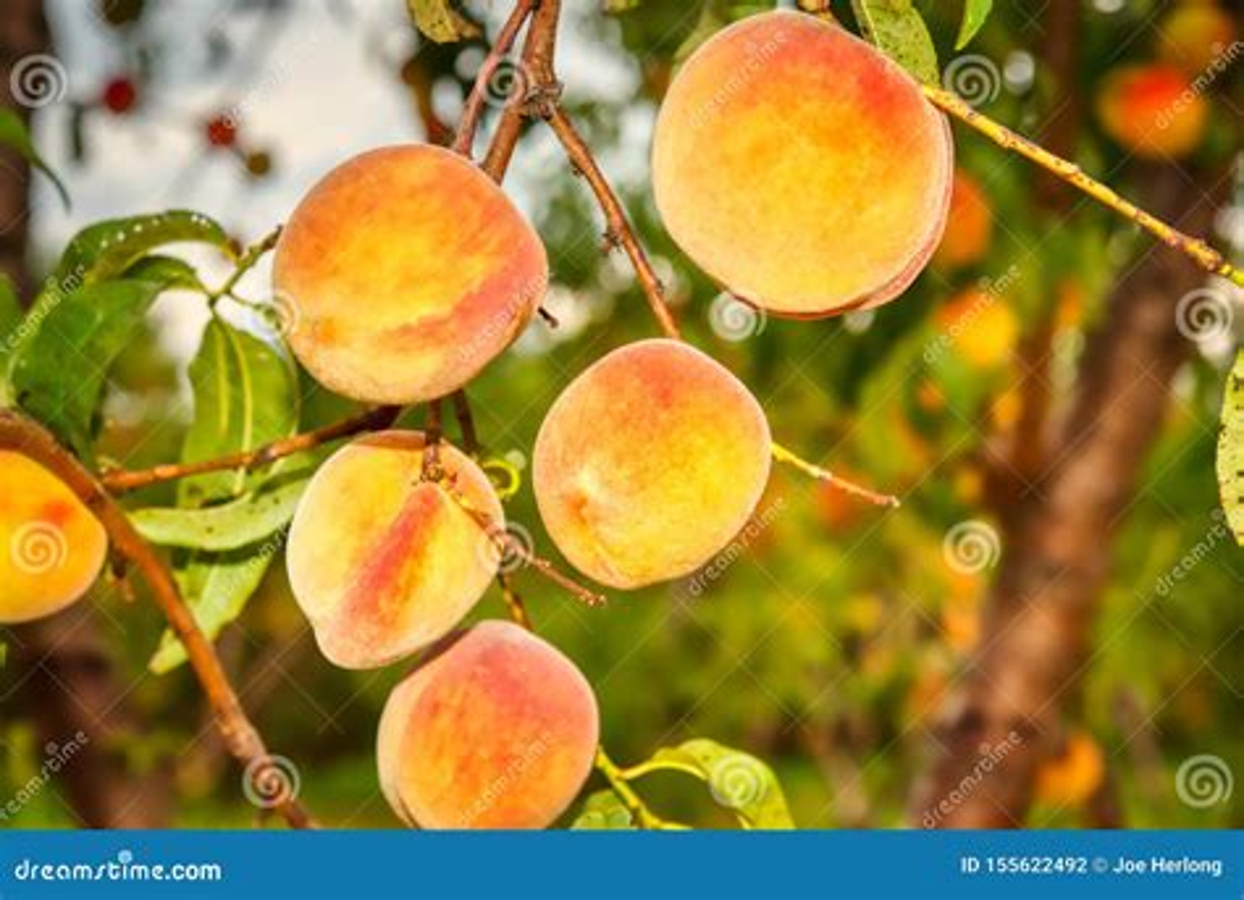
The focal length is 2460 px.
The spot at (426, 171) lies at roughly 55.6 cm from the camera.
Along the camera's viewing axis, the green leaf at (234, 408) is 70.4 cm out.
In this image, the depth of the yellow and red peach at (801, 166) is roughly 56.3 cm.
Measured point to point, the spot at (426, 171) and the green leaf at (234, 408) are 17.0 cm apart.
